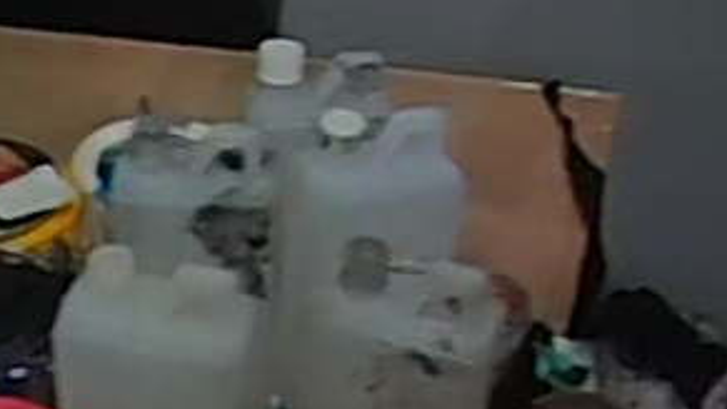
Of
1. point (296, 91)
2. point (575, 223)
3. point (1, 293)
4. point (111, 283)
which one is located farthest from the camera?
point (575, 223)

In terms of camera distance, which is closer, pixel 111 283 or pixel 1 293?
pixel 111 283

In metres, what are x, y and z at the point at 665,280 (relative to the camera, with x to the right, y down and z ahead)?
(0.218, 0.055, 1.059)

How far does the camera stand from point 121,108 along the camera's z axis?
0.989 m

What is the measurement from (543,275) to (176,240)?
298mm

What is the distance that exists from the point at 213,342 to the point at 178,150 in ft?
0.496

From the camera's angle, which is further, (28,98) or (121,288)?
(28,98)

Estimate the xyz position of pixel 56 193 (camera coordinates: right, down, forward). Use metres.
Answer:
(-0.186, -0.007, 0.849)

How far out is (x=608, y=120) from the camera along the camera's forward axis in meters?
0.939

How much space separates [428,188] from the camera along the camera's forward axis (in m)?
0.839

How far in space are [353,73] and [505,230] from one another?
0.161 metres

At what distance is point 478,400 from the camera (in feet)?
2.381

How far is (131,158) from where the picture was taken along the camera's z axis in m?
0.798

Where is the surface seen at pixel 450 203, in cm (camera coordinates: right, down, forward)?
(5.1, -0.1, 84.8)

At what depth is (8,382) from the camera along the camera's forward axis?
0.739 metres

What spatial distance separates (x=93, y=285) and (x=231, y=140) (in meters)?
0.167

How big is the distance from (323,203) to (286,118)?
0.264ft

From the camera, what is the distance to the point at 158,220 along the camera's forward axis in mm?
791

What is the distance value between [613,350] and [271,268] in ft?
0.857

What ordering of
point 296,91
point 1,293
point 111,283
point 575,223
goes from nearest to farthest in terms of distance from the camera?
point 111,283 → point 1,293 → point 296,91 → point 575,223

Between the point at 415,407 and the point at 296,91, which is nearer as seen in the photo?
the point at 415,407

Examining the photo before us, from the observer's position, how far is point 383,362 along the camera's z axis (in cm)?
71.3
